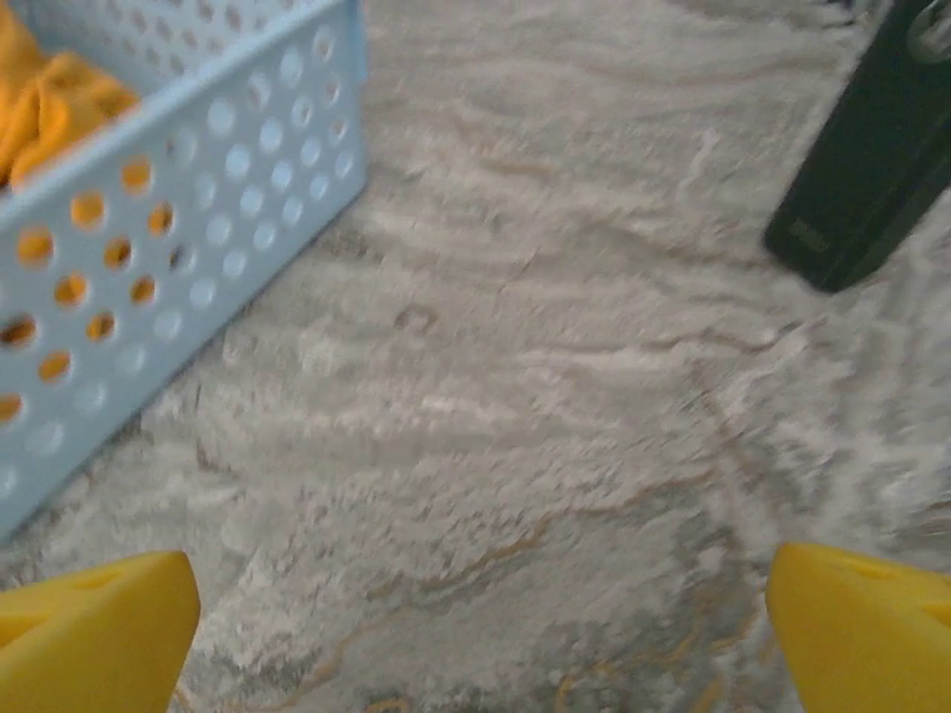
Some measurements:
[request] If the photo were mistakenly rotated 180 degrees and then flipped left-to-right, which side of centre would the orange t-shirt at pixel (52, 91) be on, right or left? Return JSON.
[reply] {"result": "left"}
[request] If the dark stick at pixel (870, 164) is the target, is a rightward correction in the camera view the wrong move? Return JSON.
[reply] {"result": "no"}
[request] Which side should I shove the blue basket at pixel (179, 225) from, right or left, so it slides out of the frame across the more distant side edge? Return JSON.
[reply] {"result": "left"}
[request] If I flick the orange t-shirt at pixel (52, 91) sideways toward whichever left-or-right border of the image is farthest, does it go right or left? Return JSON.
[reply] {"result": "right"}
